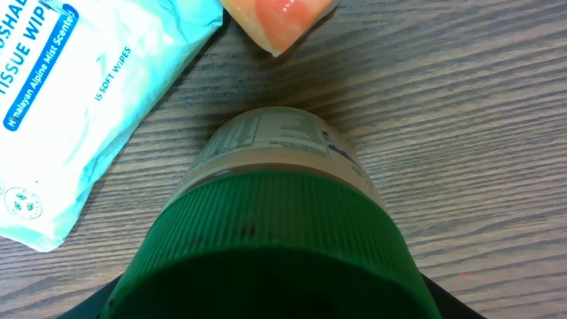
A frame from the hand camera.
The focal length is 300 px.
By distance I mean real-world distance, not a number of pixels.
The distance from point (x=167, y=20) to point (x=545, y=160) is 15.9 centimeters.
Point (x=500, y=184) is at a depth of 13.4 centimeters.
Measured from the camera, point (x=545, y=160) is 12.9 centimeters away.
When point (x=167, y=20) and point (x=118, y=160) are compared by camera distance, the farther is point (x=118, y=160).
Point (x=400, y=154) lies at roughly 12.9 centimeters from the camera.
